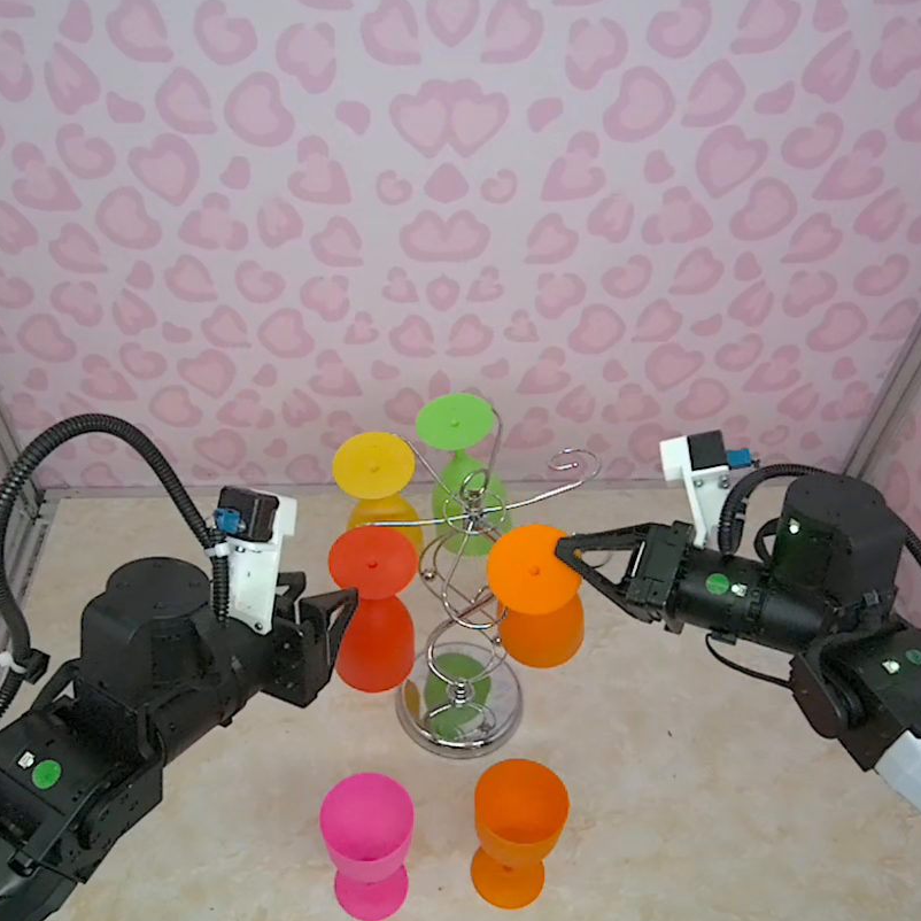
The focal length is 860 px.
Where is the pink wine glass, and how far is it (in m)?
(366, 819), 0.827 m
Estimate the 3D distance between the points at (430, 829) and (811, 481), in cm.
54.4
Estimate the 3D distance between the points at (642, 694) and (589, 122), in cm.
63.2
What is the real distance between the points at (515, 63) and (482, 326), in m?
0.298
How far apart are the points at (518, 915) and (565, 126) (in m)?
0.809
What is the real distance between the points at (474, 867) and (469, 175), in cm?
73.6
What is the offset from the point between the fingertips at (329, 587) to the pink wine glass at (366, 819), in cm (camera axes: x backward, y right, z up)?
-16.3, 2.4, -22.8
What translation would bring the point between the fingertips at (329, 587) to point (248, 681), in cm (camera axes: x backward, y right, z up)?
10.9, -4.3, -5.8
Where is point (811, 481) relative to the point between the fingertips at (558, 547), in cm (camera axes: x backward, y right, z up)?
12.6, 13.8, 4.0
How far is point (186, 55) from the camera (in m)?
0.840
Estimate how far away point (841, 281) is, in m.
1.023
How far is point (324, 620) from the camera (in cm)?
58.4
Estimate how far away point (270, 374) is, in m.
1.117
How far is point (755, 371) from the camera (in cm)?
112.1
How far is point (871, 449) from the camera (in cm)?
119.3
